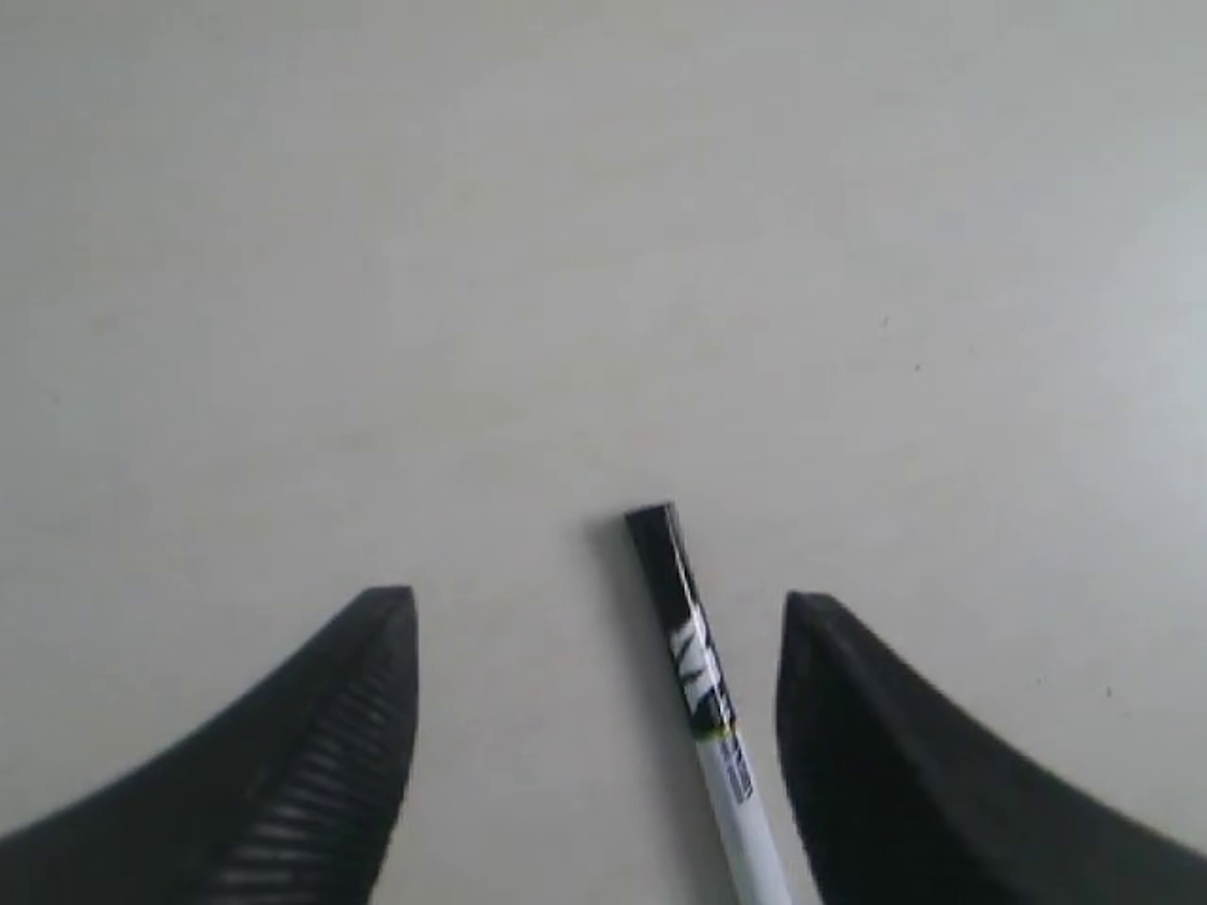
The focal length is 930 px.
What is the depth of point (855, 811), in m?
0.092
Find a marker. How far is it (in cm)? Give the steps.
Pixel: (655, 532)
Edge pixels: (687, 714), (731, 701)
Apparent size = √((731 - 687)² + (714 - 701)²) = 46 px
Actual size ≈ 1.4 cm
Depth = focal length · actual size / apparent size = 930 · 1.4 / 46 = 28.3 cm
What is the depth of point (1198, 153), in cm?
35.8
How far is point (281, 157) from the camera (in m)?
0.321
